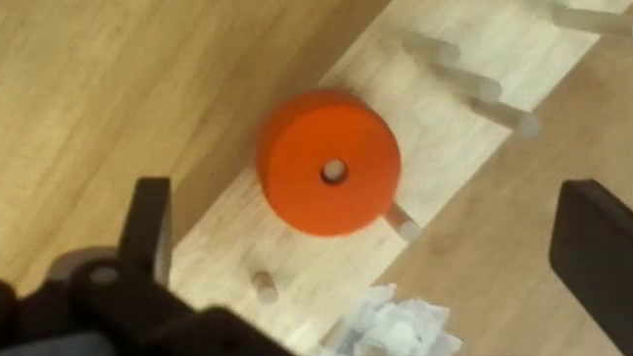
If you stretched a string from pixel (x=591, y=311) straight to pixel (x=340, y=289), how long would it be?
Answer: 8.7 centimetres.
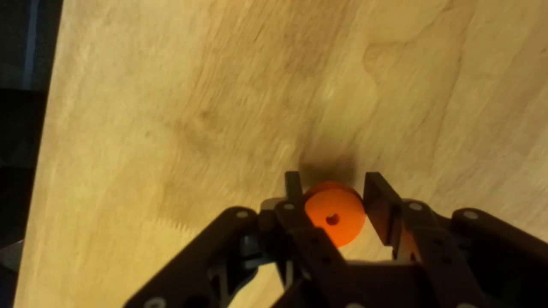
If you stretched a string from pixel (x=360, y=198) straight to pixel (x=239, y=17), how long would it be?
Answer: 11.1 centimetres.
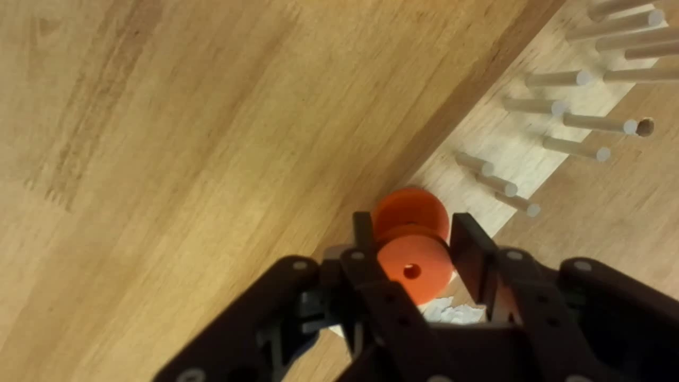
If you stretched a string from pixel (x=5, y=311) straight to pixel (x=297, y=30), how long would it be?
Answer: 19.5 centimetres.
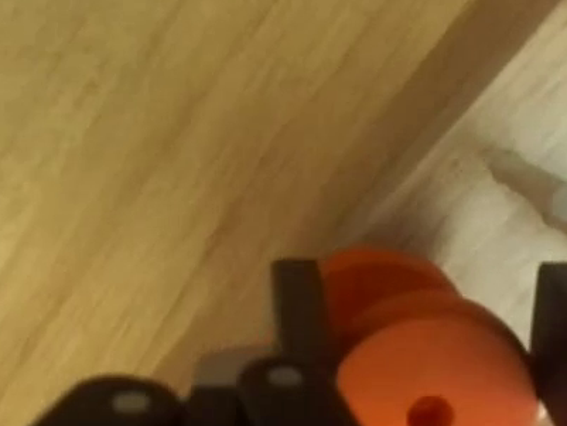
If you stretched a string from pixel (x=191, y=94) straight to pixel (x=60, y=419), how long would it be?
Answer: 8.7 centimetres.
